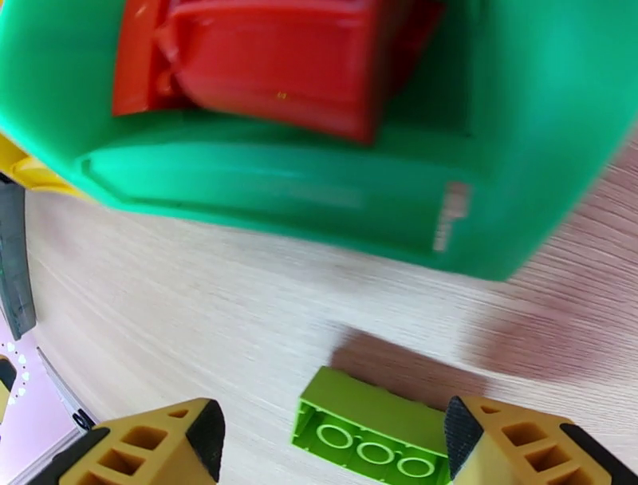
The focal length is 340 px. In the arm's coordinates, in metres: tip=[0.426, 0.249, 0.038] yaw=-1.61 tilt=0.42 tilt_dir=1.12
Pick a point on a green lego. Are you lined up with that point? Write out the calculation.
Green lego: pixel (375, 433)
Where the gripper would land: (367, 364)
Error right in the image: about 0.010 m
Error up in the image: about -0.011 m
Image right, in the arm's axes = (cos(yaw), sin(yaw)) = (cos(-1.61), sin(-1.61)) = (-0.039, -0.999)
Image up, in the arm's axes = (-sin(yaw), cos(yaw)) = (0.999, -0.039)
Move = error right * image right + error up * image up = 0.010 * (-0.039, -0.999) + (-0.011) * (0.999, -0.039) = (-0.011, -0.010) m
New position = tip + move = (0.426, 0.249) + (-0.011, -0.010) = (0.415, 0.239) m
Distance to move = sqrt((-0.011)^2 + (-0.010)^2) = 0.015 m
Lined up (within 0.02 m)? 0.015 < 0.02, so yes
